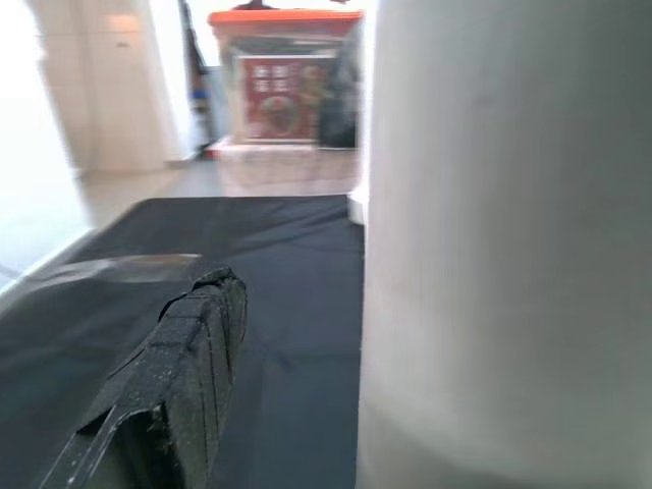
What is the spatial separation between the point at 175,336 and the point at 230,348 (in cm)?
1.8

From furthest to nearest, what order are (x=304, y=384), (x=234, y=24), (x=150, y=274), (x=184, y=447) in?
1. (x=234, y=24)
2. (x=150, y=274)
3. (x=304, y=384)
4. (x=184, y=447)

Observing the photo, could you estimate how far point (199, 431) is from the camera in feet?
0.225

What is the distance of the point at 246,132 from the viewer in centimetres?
101.6

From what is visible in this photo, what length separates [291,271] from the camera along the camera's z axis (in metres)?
0.456

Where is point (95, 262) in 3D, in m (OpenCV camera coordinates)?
(-0.282, 0.026, 0.494)

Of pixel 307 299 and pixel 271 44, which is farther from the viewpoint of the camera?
pixel 271 44

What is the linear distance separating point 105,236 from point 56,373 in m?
0.269

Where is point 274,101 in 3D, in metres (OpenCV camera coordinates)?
(-0.126, -0.332, 0.971)

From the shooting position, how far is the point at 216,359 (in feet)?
0.255

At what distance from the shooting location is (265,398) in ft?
0.976

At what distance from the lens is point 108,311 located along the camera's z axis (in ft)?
1.328

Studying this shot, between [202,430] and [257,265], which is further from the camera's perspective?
[257,265]

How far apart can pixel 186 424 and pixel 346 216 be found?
1.732 feet

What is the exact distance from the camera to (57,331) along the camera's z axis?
382 millimetres

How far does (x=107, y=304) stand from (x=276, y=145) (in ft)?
2.214

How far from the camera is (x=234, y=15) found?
899 mm

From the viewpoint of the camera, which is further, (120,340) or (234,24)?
(234,24)

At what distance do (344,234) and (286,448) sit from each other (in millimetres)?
312

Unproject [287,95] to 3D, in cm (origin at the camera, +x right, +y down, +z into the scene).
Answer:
(-9.4, -34.3, 96.2)

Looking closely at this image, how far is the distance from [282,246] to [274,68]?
0.591 metres

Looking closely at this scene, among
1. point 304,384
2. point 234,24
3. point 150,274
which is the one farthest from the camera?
point 234,24

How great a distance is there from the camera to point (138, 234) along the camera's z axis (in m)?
0.566
